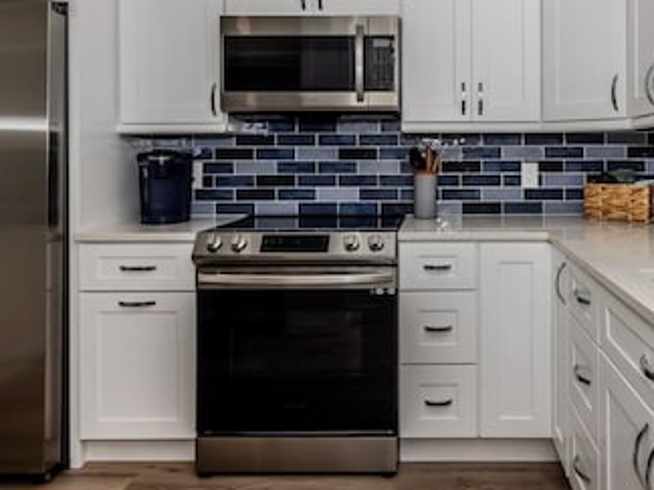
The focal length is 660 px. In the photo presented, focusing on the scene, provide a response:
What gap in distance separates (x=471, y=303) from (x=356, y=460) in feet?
2.33

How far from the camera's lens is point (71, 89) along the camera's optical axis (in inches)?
101

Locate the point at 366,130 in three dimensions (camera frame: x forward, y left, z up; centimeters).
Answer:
(303, -19, 54)

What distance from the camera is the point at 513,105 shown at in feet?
8.93

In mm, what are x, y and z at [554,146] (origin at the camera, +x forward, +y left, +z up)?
(2957, -1058, 459)

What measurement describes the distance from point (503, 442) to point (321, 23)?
1.80 m

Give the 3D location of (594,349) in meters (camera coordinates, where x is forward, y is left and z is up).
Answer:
(1.83, -0.75, -0.29)

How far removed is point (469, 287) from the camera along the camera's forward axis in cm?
251

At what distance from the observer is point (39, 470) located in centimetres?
257

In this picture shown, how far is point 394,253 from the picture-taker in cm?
247

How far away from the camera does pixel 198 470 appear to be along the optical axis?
2.61 metres

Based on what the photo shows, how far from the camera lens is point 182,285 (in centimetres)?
263

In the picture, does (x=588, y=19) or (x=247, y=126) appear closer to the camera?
(x=588, y=19)

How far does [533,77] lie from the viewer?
2698mm

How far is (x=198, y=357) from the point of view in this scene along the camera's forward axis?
257 cm

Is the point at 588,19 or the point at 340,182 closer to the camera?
the point at 588,19

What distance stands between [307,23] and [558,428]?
182 cm

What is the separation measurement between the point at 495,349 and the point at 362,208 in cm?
93

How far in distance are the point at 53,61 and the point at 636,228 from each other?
227cm

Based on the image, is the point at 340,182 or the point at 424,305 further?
the point at 340,182

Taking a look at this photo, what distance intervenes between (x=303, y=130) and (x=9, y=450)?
5.49ft
